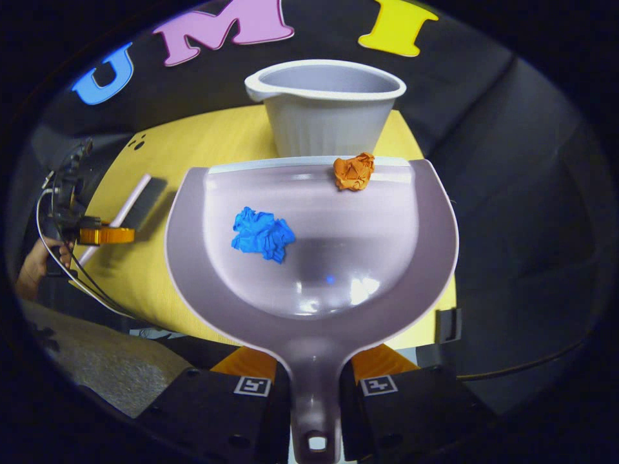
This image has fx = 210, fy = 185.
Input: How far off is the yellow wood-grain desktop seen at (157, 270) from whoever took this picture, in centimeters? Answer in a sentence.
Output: In camera coordinates, the yellow wood-grain desktop seen at (157, 270) has a depth of 36.3 centimeters.
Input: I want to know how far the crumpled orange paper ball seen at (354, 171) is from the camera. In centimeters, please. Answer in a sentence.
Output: The range from the camera to the crumpled orange paper ball seen at (354, 171) is 15.7 centimeters.
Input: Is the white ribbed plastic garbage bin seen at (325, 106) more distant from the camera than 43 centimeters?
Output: no
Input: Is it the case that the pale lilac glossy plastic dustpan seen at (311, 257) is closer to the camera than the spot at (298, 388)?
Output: no
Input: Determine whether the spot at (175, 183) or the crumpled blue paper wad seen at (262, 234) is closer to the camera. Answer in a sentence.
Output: For the spot at (175, 183) versus the crumpled blue paper wad seen at (262, 234), closer to the camera is the crumpled blue paper wad seen at (262, 234).
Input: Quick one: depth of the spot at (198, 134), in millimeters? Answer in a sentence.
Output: The depth of the spot at (198, 134) is 526 millimeters.
